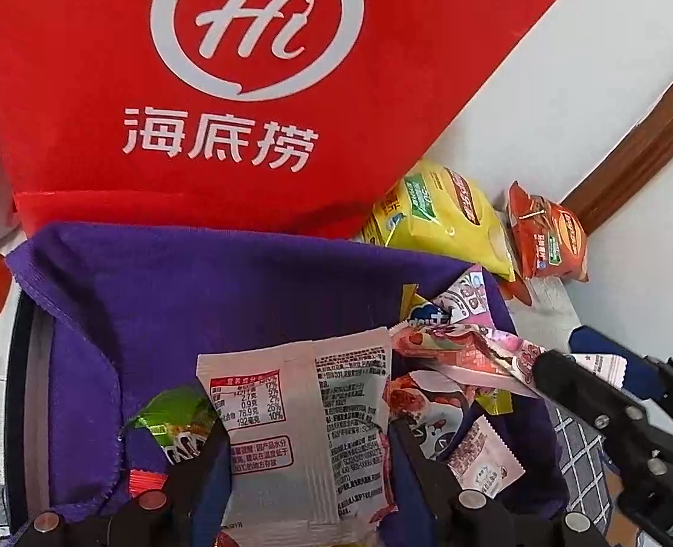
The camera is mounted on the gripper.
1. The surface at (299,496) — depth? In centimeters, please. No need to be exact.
About 10 centimeters.
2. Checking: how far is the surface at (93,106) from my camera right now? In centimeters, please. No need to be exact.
About 13 centimeters.
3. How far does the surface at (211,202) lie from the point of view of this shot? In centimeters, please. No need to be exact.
About 20 centimeters.
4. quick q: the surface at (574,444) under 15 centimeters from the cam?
No.
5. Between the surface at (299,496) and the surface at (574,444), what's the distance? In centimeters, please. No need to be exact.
About 33 centimeters.
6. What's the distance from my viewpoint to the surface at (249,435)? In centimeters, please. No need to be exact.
About 10 centimeters.
